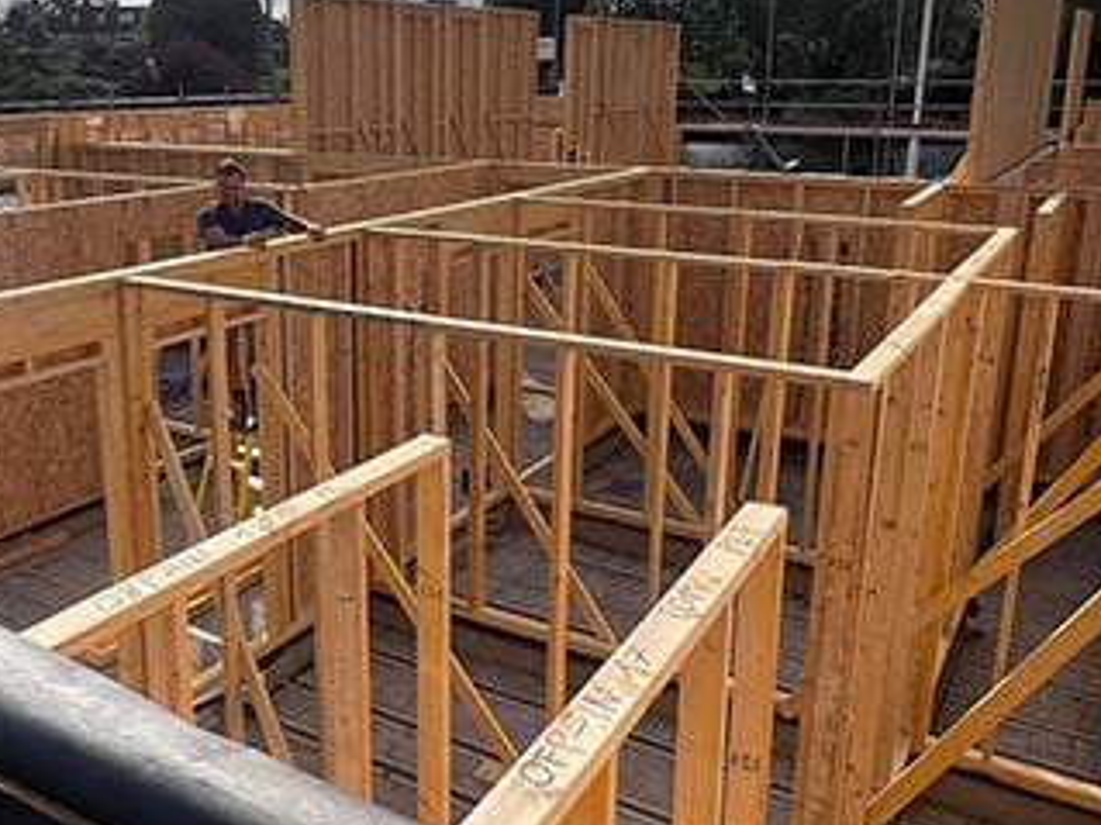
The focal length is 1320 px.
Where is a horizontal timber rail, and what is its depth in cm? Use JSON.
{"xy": [333, 629], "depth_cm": 316.6}
